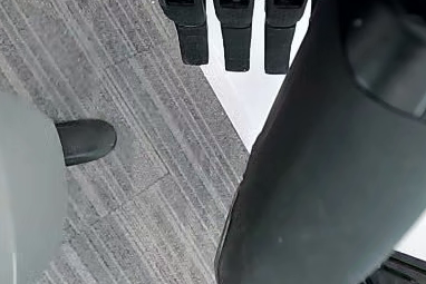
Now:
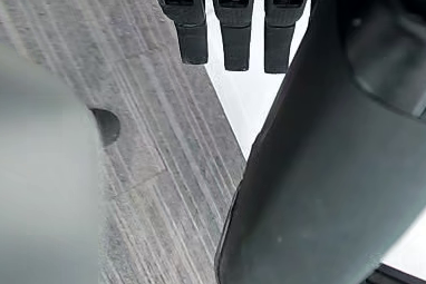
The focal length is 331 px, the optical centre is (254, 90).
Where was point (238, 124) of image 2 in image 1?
[240, 122]
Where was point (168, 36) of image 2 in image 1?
[159, 37]
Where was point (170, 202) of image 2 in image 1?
[175, 205]
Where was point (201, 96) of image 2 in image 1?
[198, 95]
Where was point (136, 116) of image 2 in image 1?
[132, 122]
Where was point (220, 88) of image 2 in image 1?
[215, 85]
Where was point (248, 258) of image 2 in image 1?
on the gripper
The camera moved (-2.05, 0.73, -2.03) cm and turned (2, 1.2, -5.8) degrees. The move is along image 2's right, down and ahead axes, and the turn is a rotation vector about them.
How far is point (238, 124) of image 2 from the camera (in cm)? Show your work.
Match in image 1: (240, 122)
Lens distortion: small
Corrected for the turn = (240, 122) rotated by (-2, -1.2, 5.8) degrees = (229, 132)
Disparity in x = 229 - 238 = -9 px, too small to triangulate
Estimated depth: about 66.6 cm
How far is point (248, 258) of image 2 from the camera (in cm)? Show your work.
Match in image 1: it moves with the camera, so can't triangulate
Estimated depth: about 6.5 cm
